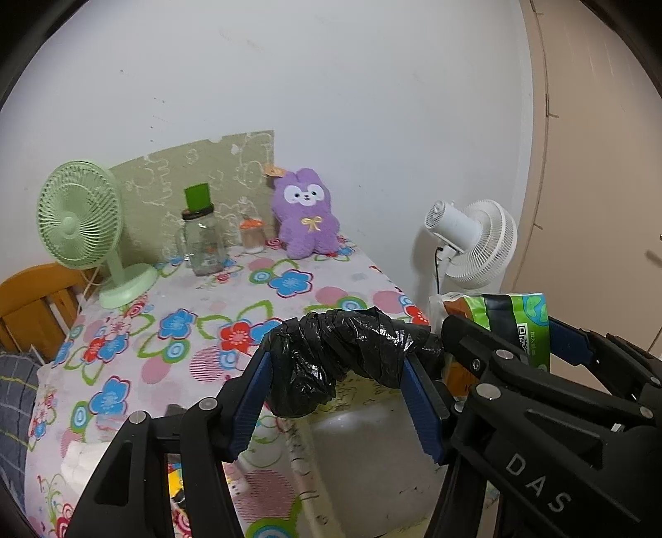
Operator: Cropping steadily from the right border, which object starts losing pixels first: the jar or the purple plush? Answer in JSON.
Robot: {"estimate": "the purple plush"}
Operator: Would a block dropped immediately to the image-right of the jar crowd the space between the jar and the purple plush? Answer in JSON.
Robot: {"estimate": "yes"}
